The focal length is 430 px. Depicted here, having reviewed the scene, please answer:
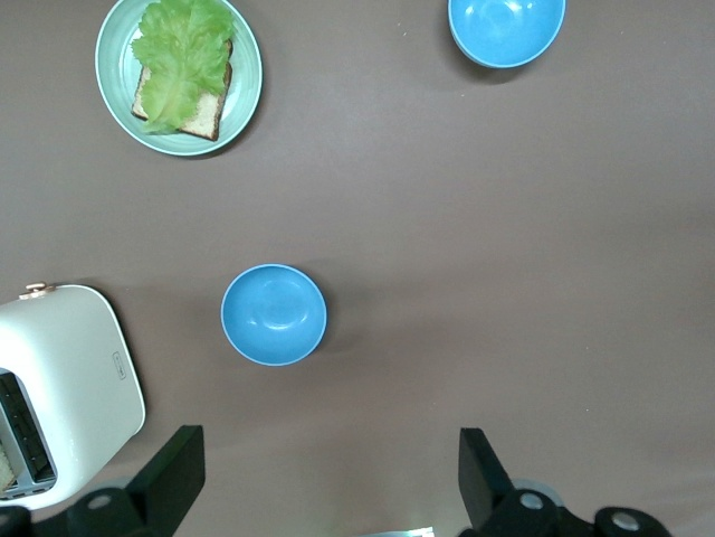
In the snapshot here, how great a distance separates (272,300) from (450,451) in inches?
13.96

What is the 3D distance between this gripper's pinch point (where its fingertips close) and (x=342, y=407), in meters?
0.50

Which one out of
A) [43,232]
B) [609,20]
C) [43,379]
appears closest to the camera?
[43,379]

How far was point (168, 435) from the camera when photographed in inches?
25.43

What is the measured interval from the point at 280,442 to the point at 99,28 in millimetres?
609

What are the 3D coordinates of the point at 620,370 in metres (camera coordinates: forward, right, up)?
(0.636, 0.384, -0.144)

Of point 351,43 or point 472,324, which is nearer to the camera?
point 351,43

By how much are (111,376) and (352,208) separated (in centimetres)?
38.3

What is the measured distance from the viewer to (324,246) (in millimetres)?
595

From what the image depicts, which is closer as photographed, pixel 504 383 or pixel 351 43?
pixel 351 43

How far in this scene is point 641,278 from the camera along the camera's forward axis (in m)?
0.61

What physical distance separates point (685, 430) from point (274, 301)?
25.60 inches

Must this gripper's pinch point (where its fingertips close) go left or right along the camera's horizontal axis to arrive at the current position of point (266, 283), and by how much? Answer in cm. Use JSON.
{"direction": "left", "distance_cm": 11.7}

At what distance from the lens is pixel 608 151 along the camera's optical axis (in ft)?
1.89

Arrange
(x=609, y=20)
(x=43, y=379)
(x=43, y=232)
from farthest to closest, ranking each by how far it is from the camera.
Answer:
(x=43, y=232), (x=609, y=20), (x=43, y=379)

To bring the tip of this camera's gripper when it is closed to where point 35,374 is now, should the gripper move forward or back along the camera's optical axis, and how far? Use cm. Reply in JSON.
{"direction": "forward", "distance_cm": 28.8}

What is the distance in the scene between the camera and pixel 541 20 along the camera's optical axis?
1.712 ft

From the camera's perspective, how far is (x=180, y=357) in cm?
62.3

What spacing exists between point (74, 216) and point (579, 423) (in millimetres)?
784

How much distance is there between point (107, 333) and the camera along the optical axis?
1.873 feet

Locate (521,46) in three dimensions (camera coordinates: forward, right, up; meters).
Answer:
(0.532, 0.198, 0.280)

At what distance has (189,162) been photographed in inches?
22.47

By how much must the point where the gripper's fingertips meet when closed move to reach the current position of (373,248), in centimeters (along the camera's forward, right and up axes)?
(43.2, 2.8, 9.6)

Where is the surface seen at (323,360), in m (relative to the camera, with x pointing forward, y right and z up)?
(0.627, -0.055, -0.126)

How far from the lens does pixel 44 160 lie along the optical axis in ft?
1.86

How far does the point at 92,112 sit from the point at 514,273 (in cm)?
60.3
